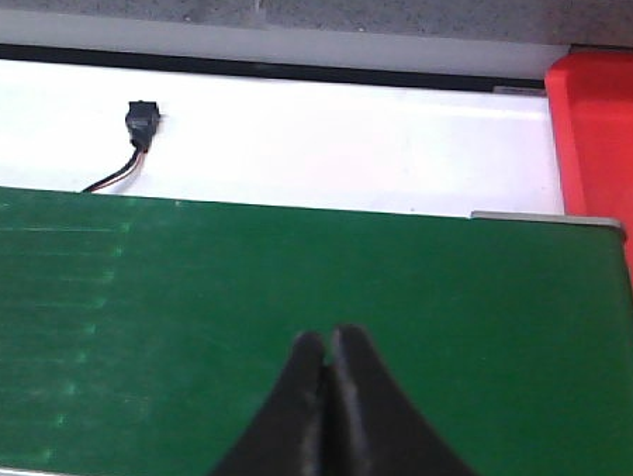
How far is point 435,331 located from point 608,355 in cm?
7.7

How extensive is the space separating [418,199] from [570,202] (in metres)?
0.10

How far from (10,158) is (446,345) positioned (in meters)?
0.34

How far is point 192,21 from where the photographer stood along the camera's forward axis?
485 mm

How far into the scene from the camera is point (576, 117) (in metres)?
0.49

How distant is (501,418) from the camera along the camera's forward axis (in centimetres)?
30.2

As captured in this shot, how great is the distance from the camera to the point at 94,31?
524 mm

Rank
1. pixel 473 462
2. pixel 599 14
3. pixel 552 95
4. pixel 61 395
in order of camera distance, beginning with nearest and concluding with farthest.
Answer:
pixel 473 462
pixel 61 395
pixel 599 14
pixel 552 95

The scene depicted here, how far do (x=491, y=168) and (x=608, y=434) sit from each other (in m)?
0.22

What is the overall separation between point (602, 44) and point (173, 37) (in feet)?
1.00

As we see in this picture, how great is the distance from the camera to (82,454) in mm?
300

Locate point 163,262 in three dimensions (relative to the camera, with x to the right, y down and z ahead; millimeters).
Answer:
(-77, 12, 352)

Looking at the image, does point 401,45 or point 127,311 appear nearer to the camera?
point 127,311

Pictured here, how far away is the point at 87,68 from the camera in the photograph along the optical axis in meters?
0.54

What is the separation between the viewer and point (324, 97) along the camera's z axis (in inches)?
20.27

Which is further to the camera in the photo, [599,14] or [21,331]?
[599,14]

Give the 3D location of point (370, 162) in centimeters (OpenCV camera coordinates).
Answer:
(3.8, -5.2, 47.7)

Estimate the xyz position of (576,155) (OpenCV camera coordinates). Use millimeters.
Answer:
(162, -52, 431)

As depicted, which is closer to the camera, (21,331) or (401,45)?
(21,331)

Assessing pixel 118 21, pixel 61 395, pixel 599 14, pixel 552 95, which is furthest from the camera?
pixel 118 21

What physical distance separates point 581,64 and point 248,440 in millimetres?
460

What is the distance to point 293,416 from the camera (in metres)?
0.09

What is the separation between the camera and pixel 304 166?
0.48m
